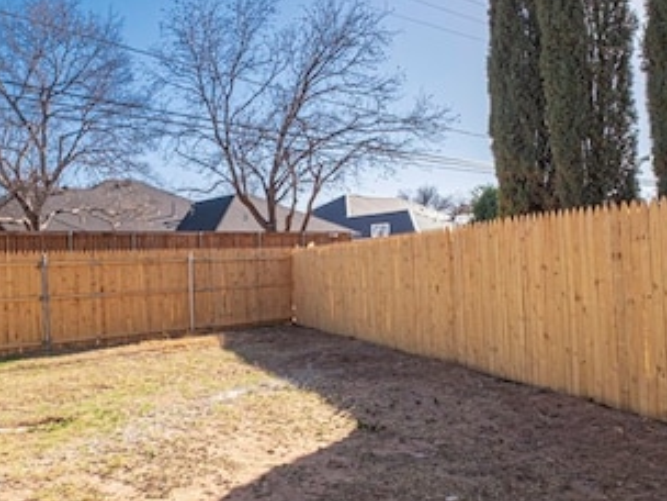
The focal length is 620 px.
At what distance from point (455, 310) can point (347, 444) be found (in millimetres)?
3430

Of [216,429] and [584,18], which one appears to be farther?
[584,18]

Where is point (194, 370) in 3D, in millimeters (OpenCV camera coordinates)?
(-1798, 1528, 7665)

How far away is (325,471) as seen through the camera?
148 inches

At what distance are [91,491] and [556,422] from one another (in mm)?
3333

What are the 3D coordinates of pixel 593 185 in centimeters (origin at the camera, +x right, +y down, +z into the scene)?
(265, -66, 677)

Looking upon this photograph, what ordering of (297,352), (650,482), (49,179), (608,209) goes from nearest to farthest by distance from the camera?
1. (650,482)
2. (608,209)
3. (297,352)
4. (49,179)

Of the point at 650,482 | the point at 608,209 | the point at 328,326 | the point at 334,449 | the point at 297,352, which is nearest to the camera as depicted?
the point at 650,482

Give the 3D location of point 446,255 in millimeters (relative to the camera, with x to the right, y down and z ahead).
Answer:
(1306, 79, 7580)

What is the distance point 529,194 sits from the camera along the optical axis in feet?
25.6

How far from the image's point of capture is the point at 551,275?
19.0 feet

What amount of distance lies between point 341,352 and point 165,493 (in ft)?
18.1

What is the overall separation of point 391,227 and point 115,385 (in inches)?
1058

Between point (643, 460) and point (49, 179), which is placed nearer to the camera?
point (643, 460)

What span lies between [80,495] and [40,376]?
14.8 feet

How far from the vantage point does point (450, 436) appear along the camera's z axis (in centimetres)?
452

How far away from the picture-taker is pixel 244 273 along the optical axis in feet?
40.9

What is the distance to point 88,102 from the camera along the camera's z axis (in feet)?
52.8

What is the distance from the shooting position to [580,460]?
12.8ft

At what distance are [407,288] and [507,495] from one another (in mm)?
5310

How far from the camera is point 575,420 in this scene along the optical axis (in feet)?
15.7

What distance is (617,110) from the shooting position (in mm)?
6727
